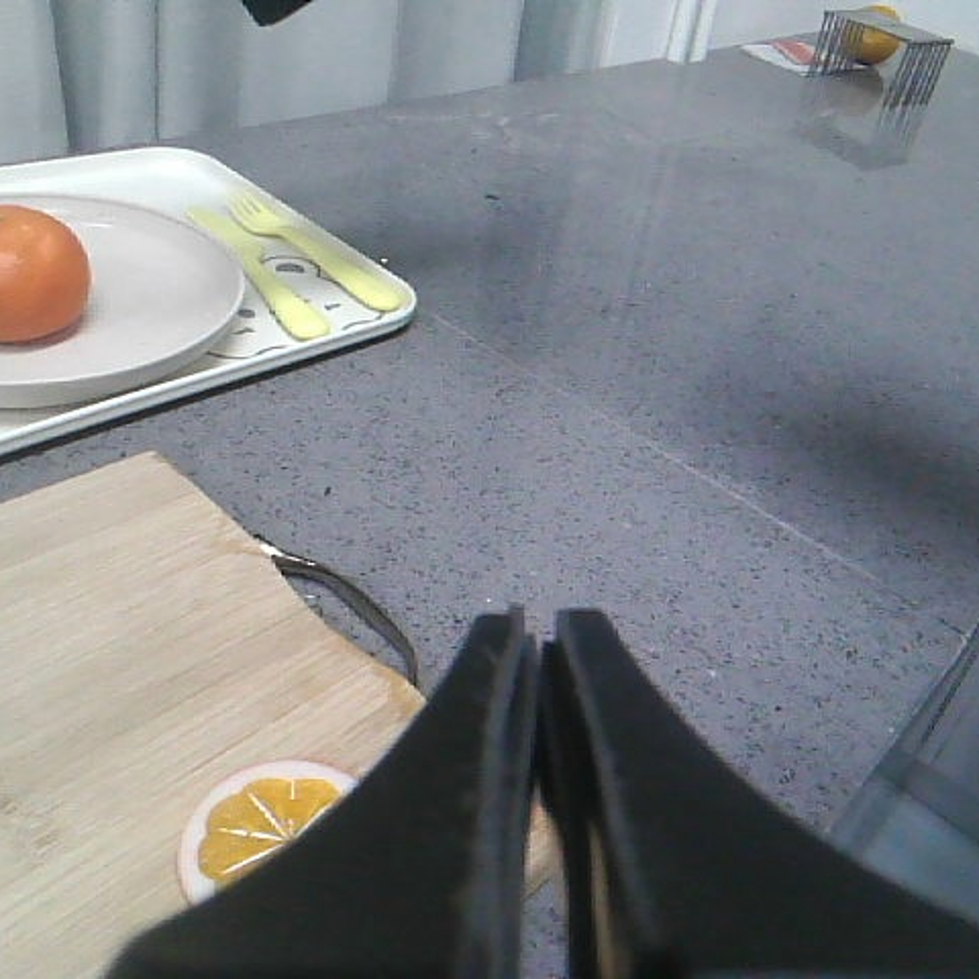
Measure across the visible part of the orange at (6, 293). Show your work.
True span ≈ 6.5 cm
Edges: (6, 204), (6, 343)
Span in pixels = 343 − 204 = 139 px
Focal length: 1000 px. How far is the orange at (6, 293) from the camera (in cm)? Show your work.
Distance = focal length × true span ÷ span in pixels = 1000 × 6.5 ÷ 139 = 46.8 cm
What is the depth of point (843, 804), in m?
0.353
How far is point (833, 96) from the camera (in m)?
1.174
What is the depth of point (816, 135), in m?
1.029
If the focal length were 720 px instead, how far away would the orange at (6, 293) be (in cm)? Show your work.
Distance = focal length × true span ÷ span in pixels = 720 × 6.5 ÷ 139 = 33.7 cm
